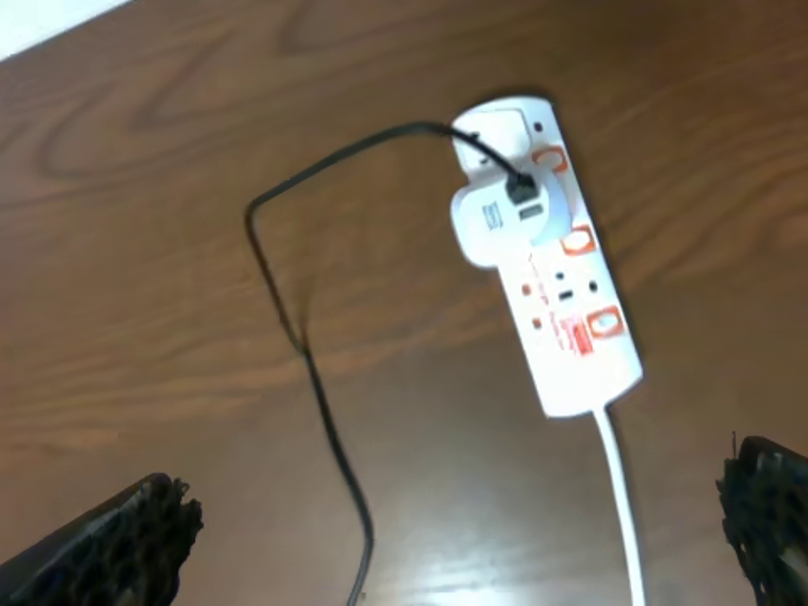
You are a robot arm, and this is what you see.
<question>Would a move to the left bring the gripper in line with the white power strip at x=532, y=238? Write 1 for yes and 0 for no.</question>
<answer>0</answer>
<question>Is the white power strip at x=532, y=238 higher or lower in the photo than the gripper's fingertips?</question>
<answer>higher</answer>
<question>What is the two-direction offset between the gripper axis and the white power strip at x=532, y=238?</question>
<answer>right by 0.054 m / down by 0.027 m</answer>
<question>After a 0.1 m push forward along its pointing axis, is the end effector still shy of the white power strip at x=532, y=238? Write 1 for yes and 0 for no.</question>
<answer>1</answer>
